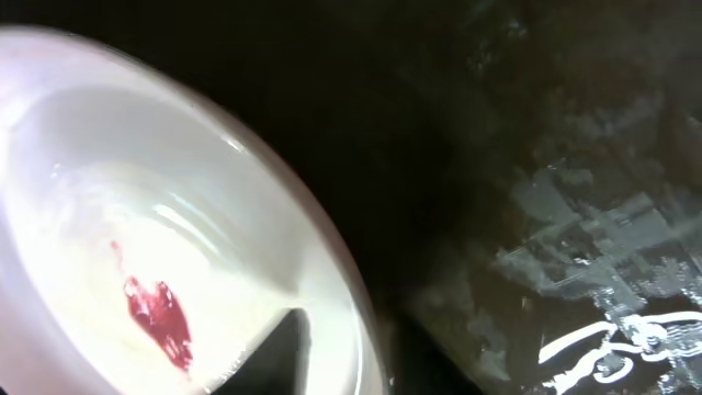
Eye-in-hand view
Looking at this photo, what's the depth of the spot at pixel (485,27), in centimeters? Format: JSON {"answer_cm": 7.3}
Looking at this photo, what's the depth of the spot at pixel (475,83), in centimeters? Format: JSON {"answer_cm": 7.7}
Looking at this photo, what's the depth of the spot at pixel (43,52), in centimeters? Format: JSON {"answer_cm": 10.3}
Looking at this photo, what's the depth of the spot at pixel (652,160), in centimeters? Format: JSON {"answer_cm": 7.2}
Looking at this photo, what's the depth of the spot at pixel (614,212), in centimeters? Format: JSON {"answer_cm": 7.7}
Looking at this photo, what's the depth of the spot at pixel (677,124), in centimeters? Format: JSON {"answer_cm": 6.8}
